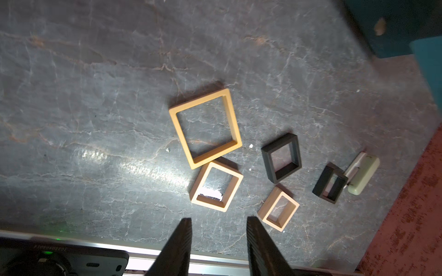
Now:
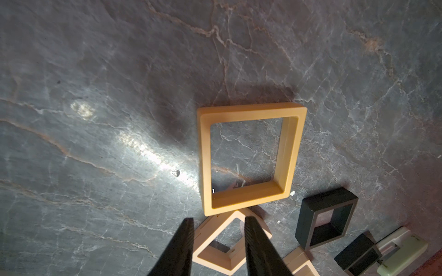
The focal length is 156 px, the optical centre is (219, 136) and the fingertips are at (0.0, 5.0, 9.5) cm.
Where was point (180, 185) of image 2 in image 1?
[173, 157]
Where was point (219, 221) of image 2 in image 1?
[202, 173]
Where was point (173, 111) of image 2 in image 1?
[155, 114]
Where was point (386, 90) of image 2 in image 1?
[285, 61]
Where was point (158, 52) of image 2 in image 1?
[139, 86]
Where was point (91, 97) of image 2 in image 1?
[112, 119]
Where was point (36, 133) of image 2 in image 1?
[89, 145]
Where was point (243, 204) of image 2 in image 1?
[213, 156]
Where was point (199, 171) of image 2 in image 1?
[181, 145]
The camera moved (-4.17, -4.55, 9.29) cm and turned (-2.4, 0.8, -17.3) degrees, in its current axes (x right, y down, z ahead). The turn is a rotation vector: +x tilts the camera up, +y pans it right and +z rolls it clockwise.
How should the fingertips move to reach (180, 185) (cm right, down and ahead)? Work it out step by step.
Match in image 1: (173, 157)
Lens distortion: small
Corrected for the turn = (173, 157) rotated by (2.4, -0.8, 17.3) degrees = (168, 136)
Parallax in y = 136 - 185 = -49 px
Pixels from centre = 136 - 136 = 0 px
Depth = (focal length * move down - pixels from centre * move ahead) / parallax = (156 * (-4.55) - 0 * 9.29) / (-49) = (-709.8 - 0) / (-49) = -709.8 / (-49) = 14.5 cm
Right of the camera ~ -3.6 cm
Down from the camera ~ 4.3 cm
Offset = (right, down, depth) - fingertips = (-3.6, 4.3, 14.5) - (0.0, 5.0, 9.5) = (-3.6, -0.7, 5.0) cm
Is that point where the fingertips would close? no
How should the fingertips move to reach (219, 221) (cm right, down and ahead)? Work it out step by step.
Match in image 1: (202, 173)
Lens distortion: small
Corrected for the turn = (202, 173) rotated by (2.4, -0.8, 17.3) degrees = (191, 159)
Parallax in y = 159 - 221 = -62 px
Pixels from centre = 159 - 136 = 23 px
Depth = (focal length * move down - pixels from centre * move ahead) / parallax = (156 * (-4.55) - 23 * 9.29) / (-62) = (-709.8 - 213.67) / (-62) = -923.47 / (-62) = 14.9 cm
Right of the camera ~ 0.0 cm
Down from the camera ~ 7.6 cm
Offset = (right, down, depth) - fingertips = (0.0, 7.6, 14.9) - (0.0, 5.0, 9.5) = (0.0, 2.6, 5.4) cm
Is that point where the fingertips would close? no
